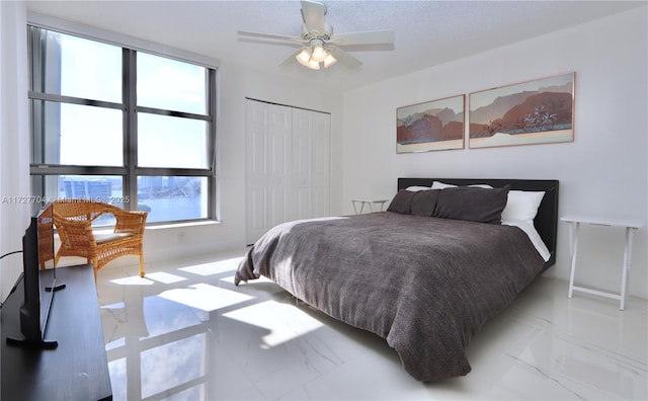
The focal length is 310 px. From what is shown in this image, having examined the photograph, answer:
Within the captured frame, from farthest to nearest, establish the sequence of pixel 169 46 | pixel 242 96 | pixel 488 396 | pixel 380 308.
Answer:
1. pixel 242 96
2. pixel 169 46
3. pixel 380 308
4. pixel 488 396

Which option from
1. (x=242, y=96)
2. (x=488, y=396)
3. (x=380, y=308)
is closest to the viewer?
(x=488, y=396)

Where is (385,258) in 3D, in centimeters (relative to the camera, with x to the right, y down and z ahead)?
(36, 34, 182)

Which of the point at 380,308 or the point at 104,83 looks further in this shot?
the point at 104,83

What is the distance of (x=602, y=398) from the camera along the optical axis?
4.61ft

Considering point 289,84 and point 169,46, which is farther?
point 289,84

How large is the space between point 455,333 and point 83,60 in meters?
4.00

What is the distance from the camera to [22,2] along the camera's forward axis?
7.89 feet

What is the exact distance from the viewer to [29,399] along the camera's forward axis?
29.2 inches

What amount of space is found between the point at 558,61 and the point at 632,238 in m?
1.74

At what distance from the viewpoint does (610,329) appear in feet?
6.72

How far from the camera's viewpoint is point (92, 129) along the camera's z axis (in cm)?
318

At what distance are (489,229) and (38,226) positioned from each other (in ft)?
8.78

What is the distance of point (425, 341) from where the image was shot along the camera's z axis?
1.48m

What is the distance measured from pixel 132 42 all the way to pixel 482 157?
401cm

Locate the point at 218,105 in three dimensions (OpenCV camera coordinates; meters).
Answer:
(-1.33, -1.19, 3.89)

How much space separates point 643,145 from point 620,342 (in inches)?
67.1

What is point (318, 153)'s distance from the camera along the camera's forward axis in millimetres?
5000

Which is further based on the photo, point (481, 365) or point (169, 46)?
point (169, 46)

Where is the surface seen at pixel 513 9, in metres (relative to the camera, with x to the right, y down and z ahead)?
(1.59, -1.60, 2.61)

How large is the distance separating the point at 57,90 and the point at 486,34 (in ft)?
13.8

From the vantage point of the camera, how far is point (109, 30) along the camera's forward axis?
3.10 metres

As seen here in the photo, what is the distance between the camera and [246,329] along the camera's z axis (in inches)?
79.0
